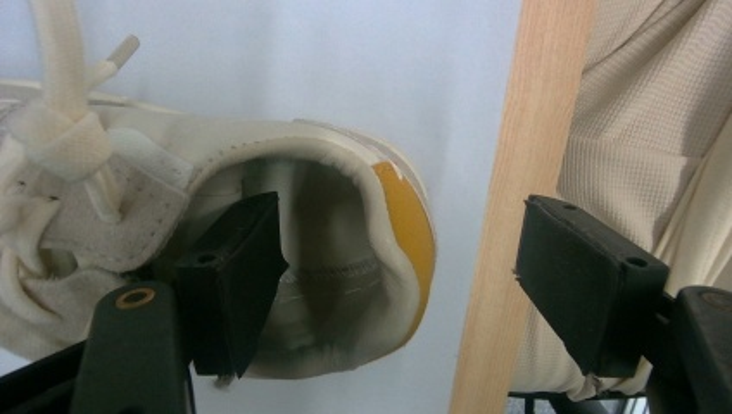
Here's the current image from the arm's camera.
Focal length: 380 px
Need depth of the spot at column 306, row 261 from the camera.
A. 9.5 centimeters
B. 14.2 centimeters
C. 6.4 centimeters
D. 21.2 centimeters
B
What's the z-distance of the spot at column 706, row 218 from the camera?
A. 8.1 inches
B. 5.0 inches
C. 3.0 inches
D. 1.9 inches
A
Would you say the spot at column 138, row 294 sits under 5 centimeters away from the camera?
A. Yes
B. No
B
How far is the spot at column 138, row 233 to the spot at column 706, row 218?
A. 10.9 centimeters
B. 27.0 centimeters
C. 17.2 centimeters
B
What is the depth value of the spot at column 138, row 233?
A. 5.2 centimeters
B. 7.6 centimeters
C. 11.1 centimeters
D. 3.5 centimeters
B
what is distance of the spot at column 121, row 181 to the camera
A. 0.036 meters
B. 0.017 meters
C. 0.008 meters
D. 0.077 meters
D
